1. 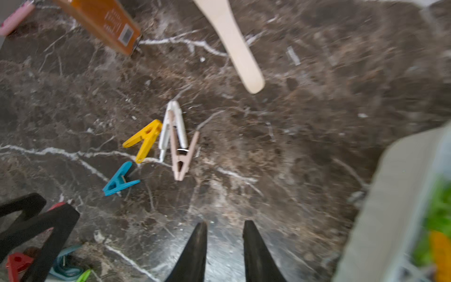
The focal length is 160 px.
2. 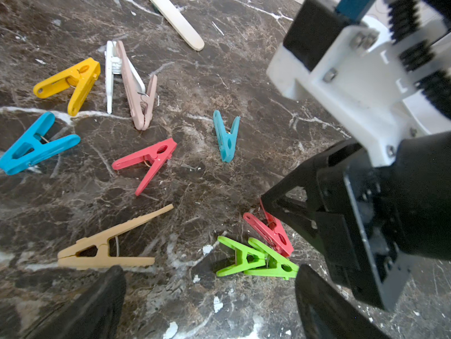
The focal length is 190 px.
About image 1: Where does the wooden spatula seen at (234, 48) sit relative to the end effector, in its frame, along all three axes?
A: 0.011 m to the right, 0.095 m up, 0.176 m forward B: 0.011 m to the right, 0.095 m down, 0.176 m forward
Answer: A: 0.011 m to the right, 0.095 m up, 0.176 m forward
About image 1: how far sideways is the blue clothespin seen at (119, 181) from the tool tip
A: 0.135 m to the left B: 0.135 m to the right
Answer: A: 0.135 m to the left
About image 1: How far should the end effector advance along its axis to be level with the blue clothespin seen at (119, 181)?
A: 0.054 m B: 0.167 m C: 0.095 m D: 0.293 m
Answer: C: 0.095 m
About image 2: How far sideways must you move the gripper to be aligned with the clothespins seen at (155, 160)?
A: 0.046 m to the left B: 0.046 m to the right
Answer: A: 0.046 m to the left
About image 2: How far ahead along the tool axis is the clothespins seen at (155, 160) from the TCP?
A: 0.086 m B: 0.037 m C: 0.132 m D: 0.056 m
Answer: A: 0.086 m
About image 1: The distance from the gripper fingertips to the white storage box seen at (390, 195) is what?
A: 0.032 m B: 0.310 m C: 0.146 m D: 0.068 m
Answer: C: 0.146 m
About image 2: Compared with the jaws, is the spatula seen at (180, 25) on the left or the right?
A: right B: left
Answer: B: left
